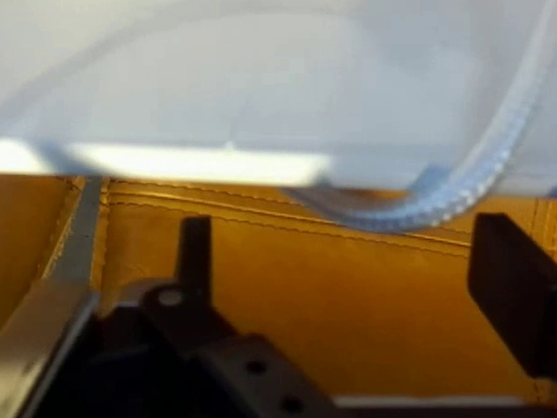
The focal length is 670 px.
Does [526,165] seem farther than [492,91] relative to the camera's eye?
No

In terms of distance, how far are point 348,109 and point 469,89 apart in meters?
0.030

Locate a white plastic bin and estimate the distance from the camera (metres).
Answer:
(159,82), 0.131 metres

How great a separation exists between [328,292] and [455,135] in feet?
0.561

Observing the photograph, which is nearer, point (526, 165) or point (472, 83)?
point (526, 165)

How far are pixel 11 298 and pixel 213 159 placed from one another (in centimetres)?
15.9

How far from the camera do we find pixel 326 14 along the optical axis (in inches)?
6.70

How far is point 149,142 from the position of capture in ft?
0.372

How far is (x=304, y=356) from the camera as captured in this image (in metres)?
0.269

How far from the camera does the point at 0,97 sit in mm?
120

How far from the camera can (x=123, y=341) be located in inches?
4.53

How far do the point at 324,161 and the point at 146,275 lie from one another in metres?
0.174

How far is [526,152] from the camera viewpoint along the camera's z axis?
12.4 centimetres

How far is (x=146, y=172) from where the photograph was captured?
111mm

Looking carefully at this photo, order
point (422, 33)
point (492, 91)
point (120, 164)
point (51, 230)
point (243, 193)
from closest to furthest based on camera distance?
point (120, 164), point (492, 91), point (422, 33), point (51, 230), point (243, 193)

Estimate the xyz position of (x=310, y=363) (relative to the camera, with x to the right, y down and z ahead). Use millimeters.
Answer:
(12, 61, 267)

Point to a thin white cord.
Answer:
(459, 187)

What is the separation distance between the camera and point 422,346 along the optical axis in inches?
11.26

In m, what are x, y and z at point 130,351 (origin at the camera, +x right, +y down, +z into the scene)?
(-0.025, 0.024, 0.110)
